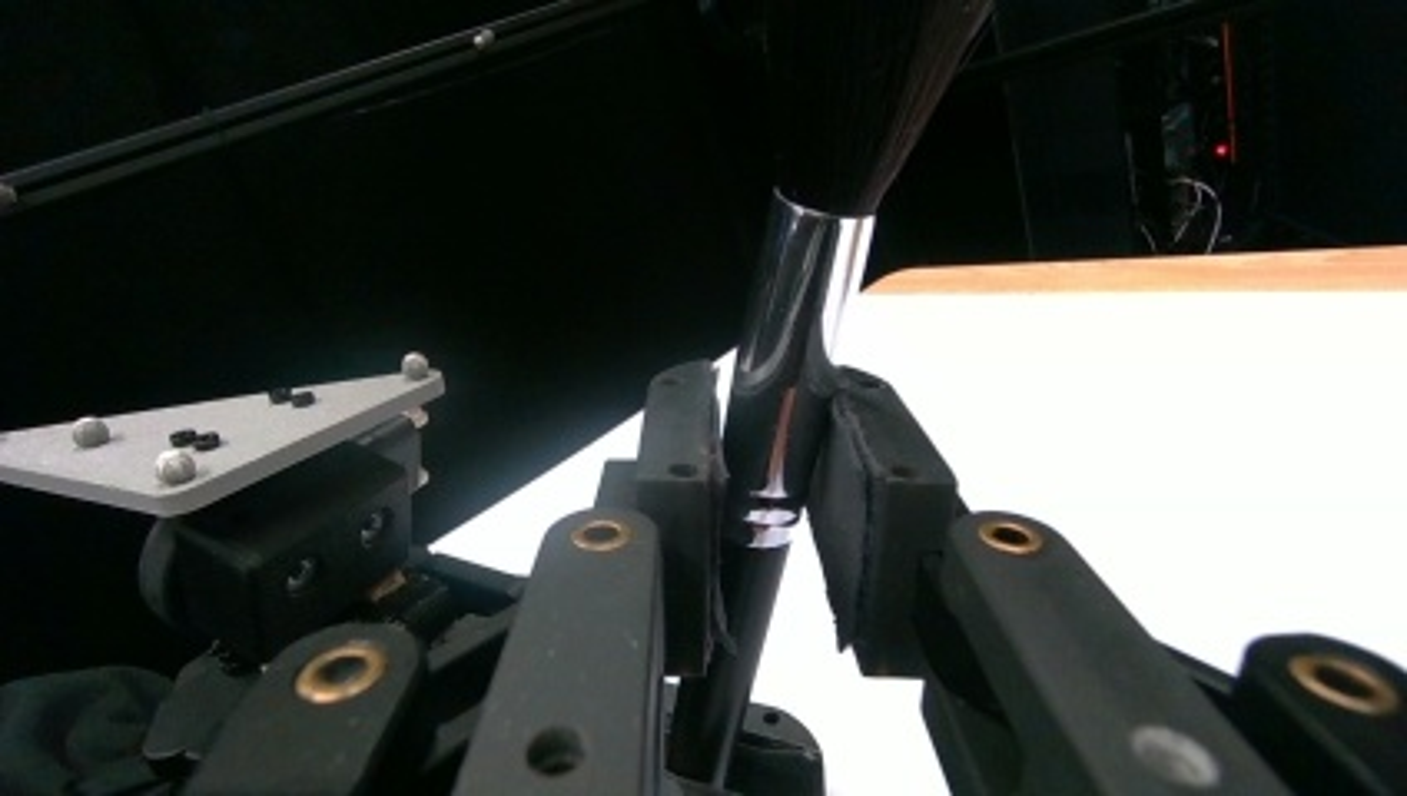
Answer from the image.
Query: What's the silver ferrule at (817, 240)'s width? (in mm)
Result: Something like 12 millimetres.
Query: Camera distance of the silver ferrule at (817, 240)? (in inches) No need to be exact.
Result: I'd say 3 inches.
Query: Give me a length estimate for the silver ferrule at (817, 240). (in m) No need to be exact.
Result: Estimated 0.04 metres.
